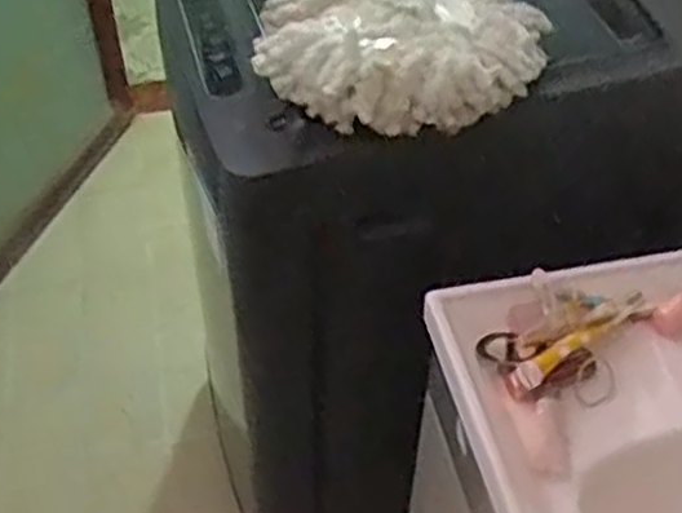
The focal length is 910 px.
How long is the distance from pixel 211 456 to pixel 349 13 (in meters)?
0.91

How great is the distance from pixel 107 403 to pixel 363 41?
1024mm

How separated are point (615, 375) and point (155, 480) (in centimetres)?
103.7

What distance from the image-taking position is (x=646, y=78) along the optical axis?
0.89 metres

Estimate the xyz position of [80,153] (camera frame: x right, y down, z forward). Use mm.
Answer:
(-627, -248, 2179)

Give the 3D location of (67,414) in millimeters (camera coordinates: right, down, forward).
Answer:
(-506, 292, 1650)

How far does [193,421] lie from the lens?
5.251ft

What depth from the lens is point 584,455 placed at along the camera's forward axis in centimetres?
70.1

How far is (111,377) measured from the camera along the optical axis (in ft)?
5.48

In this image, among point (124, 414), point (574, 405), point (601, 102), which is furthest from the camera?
point (124, 414)

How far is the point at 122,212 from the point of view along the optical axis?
6.185 ft

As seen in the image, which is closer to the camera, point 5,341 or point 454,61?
point 454,61

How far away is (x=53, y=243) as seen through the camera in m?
1.90

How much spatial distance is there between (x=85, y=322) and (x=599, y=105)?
1155 mm

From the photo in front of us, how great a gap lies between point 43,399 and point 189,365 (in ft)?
0.94

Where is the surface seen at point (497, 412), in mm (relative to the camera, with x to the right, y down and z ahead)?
(127, 127, 733)

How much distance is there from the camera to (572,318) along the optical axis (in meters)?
0.74

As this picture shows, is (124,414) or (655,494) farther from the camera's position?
(124,414)

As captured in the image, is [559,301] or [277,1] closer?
[559,301]

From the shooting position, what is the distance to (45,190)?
6.755 feet

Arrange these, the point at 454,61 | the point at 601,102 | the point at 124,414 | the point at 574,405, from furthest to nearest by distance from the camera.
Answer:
the point at 124,414, the point at 601,102, the point at 454,61, the point at 574,405

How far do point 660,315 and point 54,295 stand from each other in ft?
4.30

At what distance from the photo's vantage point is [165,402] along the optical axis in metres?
1.64
